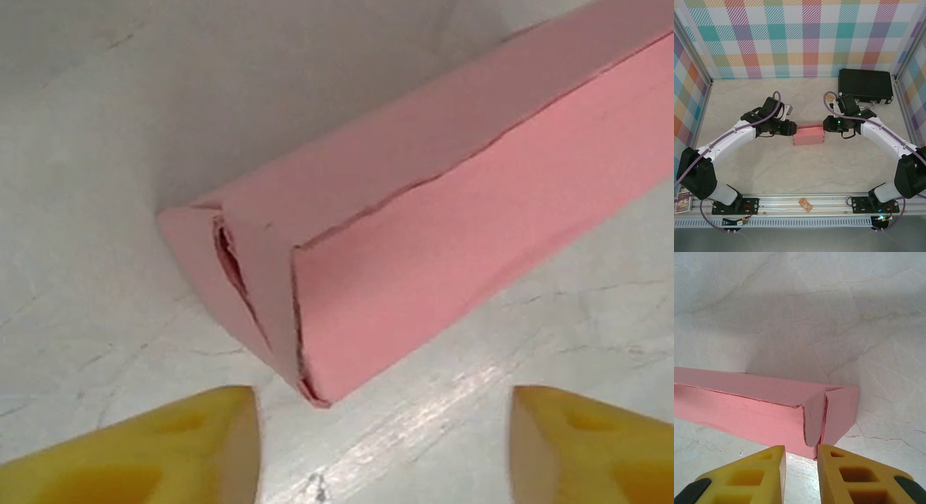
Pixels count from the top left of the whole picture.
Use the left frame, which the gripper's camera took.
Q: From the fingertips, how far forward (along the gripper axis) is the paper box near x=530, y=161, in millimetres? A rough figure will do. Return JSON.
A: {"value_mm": 71}
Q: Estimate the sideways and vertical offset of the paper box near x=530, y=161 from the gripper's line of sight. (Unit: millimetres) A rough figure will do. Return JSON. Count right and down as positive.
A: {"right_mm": 33, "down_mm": -5}
